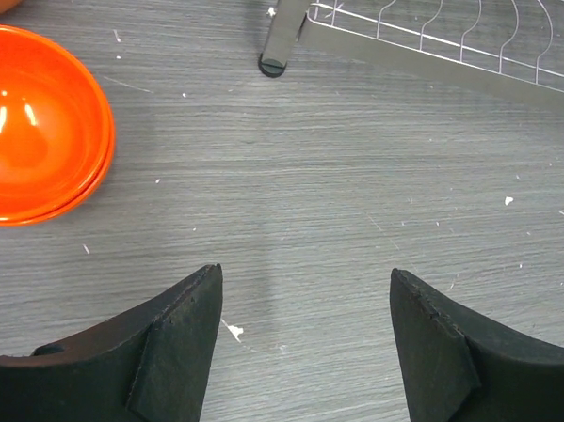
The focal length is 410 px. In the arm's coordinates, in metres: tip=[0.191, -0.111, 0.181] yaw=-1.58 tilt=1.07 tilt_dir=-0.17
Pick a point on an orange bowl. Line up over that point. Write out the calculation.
Orange bowl: at (13, 131)
Going straight down, the gripper lands at: (246, 289)
Gap right in the image ~ -0.149 m
Gap up in the image ~ 0.093 m
Image right, in the arm's axes = (cos(yaw), sin(yaw)) = (cos(-1.58), sin(-1.58)) = (-0.009, -1.000)
Image up, in the arm's axes = (-sin(yaw), cos(yaw)) = (1.000, -0.009)
Move = gap right * image right + gap up * image up = -0.149 * (-0.009, -1.000) + 0.093 * (1.000, -0.009) = (0.094, 0.148) m
Goal = tip + move = (0.191, -0.111) + (0.094, 0.148) = (0.285, 0.037) m
Length of the move = sqrt(0.094**2 + 0.148**2) = 0.175 m
Lined up to begin with (within 0.02 m)? 0.175 >= 0.02, so no
